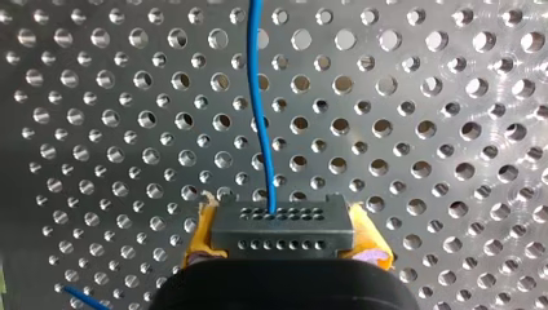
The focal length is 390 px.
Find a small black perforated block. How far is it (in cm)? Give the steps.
Position in the image: (306, 231)
Edges: (212, 228), (351, 226)
Size in pixels = sqrt((351 - 212)^2 + (228 - 226)^2) = 139 px
Real size ≈ 4.3 cm
Depth = focal length * real size / size in pixels = 390 * 4.3 / 139 = 12.1 cm
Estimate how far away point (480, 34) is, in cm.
17.1
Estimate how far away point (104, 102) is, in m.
0.203
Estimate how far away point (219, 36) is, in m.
0.186
